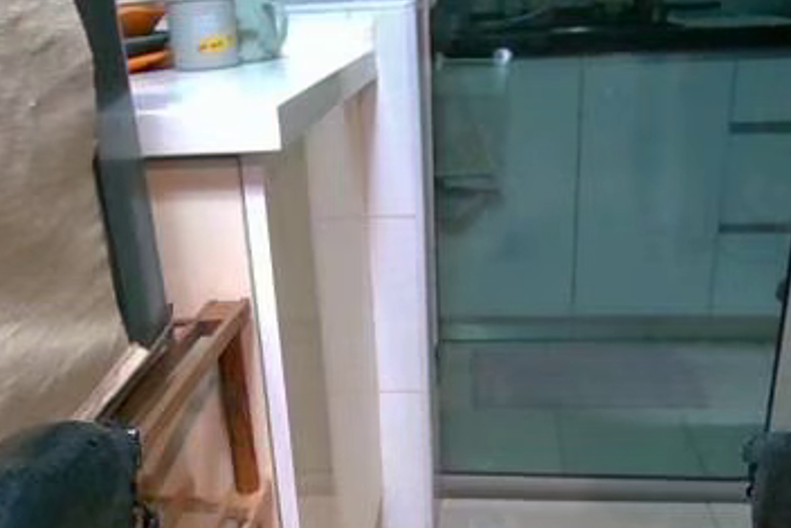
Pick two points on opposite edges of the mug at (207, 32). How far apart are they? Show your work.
Real size ≈ 6.9 cm
Endpoints: (171, 35), (236, 30)
Size in the image = √((236 - 171)² + (35 - 30)²) = 65 px
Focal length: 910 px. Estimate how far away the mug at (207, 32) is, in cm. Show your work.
Distance from the camera = focal length × real size / size in the image = 910 × 6.9 / 65 = 96.6 cm
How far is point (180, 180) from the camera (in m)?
0.728
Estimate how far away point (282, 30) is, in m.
1.025
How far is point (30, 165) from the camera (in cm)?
43.9
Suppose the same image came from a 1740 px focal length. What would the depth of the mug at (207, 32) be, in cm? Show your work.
Distance from the camera = focal length × real size / size in the image = 1740 × 6.9 / 65 = 184.7 cm
